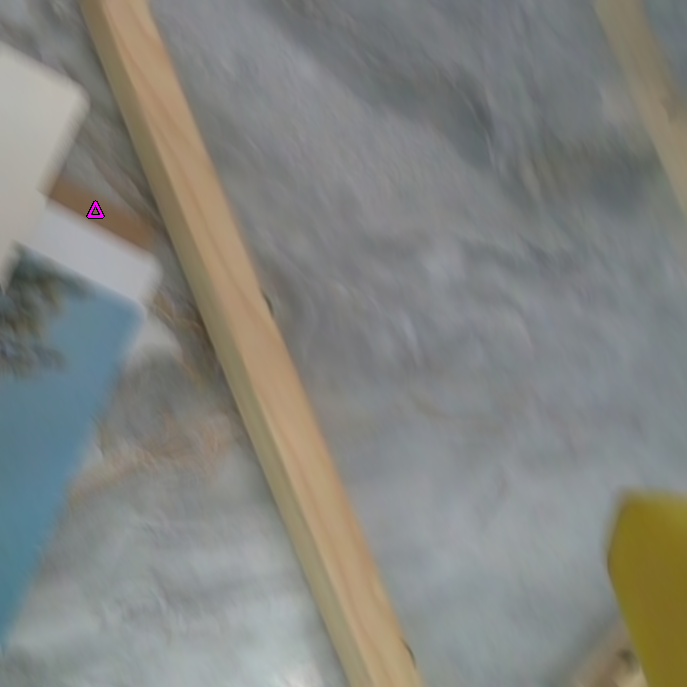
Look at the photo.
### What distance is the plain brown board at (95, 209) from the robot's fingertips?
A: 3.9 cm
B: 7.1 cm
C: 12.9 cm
C

